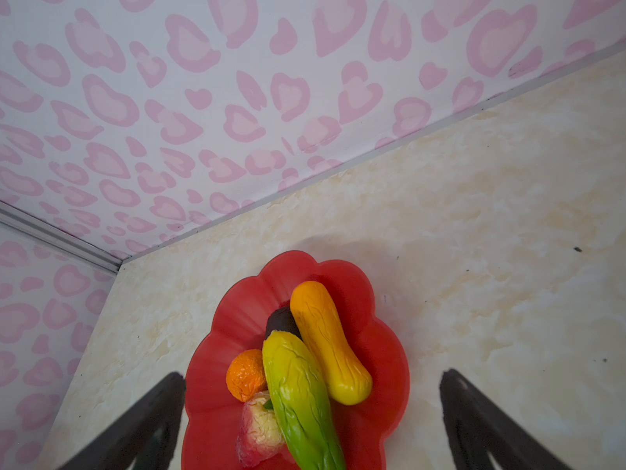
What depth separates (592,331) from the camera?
0.20m

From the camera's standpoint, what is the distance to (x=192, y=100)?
1.251 feet

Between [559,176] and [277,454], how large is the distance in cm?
39.0

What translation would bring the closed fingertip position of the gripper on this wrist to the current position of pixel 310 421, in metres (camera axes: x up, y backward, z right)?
(-0.089, -0.116, 0.000)

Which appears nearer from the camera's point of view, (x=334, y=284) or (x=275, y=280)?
(x=334, y=284)

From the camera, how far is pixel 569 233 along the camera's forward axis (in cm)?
24.3

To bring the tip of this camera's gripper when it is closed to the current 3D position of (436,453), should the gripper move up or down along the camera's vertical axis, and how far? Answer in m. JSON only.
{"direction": "down", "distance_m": 0.115}

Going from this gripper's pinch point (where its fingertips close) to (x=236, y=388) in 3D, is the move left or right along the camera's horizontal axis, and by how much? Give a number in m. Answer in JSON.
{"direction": "left", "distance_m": 0.081}

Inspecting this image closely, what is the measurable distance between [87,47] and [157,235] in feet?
1.25

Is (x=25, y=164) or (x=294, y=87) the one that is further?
(x=25, y=164)

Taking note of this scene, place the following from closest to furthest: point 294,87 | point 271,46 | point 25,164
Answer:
point 271,46, point 294,87, point 25,164

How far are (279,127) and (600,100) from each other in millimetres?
385

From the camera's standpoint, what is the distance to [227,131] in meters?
0.42

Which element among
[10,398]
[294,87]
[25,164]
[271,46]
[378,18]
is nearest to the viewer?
[378,18]

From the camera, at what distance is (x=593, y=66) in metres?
0.31

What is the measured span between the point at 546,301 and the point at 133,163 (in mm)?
599

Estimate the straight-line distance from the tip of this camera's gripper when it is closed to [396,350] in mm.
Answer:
149

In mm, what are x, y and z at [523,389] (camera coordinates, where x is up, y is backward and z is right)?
(-114, -208, 165)

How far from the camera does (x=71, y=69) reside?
349 mm

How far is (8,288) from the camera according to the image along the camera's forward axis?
0.54m

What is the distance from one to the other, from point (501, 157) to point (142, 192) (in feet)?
1.96

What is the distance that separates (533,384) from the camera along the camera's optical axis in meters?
0.21

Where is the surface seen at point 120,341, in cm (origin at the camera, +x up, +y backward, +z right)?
(-19.2, -50.2, -37.2)

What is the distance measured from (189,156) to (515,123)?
0.48 m

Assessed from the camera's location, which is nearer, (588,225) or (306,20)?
(588,225)

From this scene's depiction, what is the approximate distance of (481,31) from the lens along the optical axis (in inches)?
12.60

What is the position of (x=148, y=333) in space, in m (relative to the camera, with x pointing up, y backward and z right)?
(-0.167, -0.472, -0.299)
